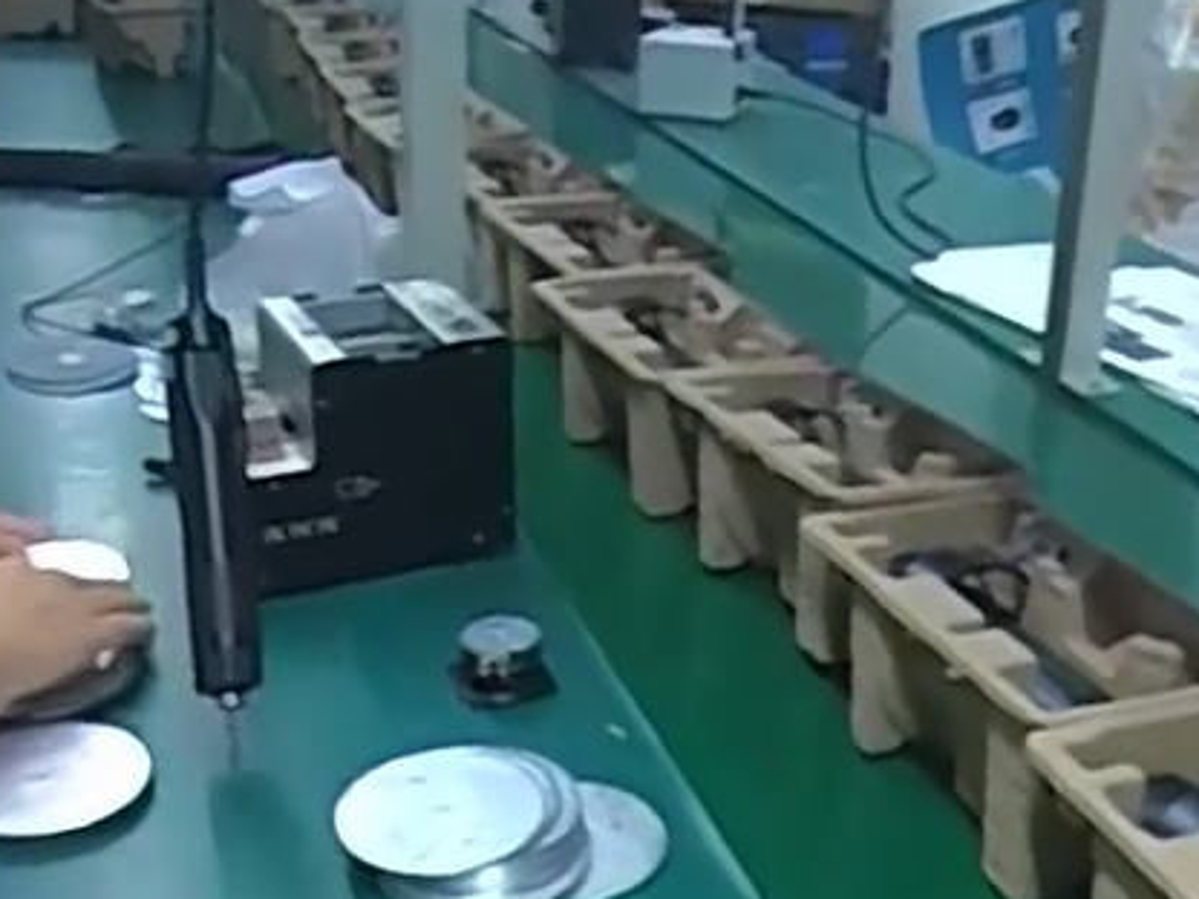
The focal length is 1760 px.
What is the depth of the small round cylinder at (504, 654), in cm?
95.8
